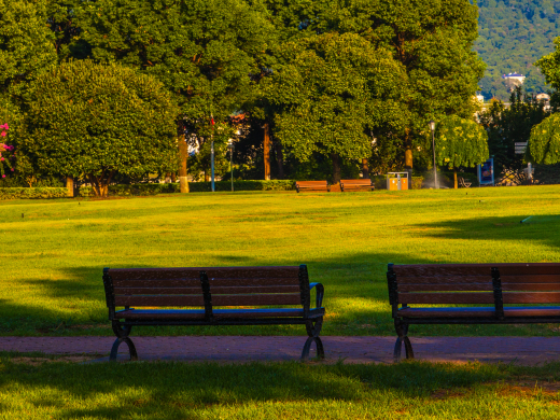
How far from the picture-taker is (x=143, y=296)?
953 cm

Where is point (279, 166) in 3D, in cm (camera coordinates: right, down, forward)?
(-2, -348, 7306)

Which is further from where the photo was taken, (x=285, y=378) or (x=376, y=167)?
(x=376, y=167)

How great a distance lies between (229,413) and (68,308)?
7128 millimetres

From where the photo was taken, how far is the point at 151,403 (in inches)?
296

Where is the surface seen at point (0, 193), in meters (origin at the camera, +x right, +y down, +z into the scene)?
(-17.51, -1.11, 59.44)

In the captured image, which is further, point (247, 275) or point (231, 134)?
point (231, 134)

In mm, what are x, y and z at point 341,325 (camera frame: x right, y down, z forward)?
(769, 1422, 11387)

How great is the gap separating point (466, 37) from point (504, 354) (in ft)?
196

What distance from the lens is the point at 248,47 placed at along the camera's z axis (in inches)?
2569

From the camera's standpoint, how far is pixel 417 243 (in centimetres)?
2121

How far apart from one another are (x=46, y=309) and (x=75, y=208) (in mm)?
31762

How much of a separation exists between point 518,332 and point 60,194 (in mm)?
52540

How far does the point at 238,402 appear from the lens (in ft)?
24.5

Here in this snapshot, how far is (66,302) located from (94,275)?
11.6 ft

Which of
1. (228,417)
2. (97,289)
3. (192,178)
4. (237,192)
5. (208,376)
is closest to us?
(228,417)

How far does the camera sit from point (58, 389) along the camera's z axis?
27.0 feet

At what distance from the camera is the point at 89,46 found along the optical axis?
216 ft

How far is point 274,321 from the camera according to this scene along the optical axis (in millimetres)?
9235

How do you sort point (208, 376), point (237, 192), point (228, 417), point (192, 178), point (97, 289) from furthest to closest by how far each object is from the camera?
point (192, 178) → point (237, 192) → point (97, 289) → point (208, 376) → point (228, 417)

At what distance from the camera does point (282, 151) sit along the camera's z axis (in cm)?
7140

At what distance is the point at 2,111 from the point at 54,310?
4919 cm

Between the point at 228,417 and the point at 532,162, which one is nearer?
the point at 228,417
